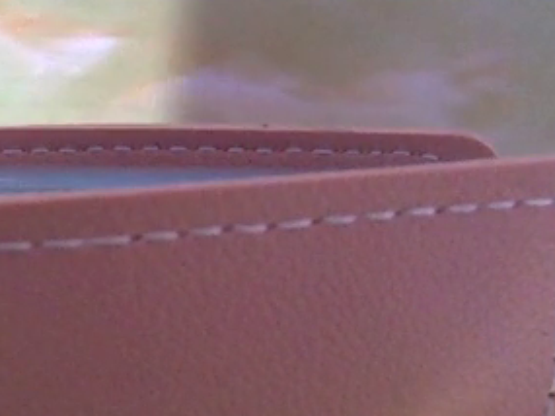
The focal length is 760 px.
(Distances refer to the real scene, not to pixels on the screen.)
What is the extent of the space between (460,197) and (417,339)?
10mm

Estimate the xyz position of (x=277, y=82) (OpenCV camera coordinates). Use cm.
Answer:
(0.0, -1.6, 9.9)

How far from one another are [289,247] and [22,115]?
60mm

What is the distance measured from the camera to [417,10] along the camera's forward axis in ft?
0.325

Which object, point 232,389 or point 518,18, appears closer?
point 232,389

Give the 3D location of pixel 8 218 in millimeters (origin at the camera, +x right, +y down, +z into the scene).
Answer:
(-17, 1, 46)

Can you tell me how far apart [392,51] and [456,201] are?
49mm

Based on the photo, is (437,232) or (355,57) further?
(355,57)

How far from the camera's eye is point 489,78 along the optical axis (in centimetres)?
10.1

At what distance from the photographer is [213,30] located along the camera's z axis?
9.8cm

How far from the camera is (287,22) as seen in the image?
98 mm

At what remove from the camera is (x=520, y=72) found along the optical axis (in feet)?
0.332

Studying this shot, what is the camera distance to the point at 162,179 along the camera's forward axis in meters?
0.078

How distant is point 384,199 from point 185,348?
1.7 cm

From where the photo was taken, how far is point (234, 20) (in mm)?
98

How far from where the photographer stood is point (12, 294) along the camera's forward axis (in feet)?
0.155

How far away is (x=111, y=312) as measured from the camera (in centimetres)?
4.9

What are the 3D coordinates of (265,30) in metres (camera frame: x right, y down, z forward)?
(-0.002, -0.022, 0.098)
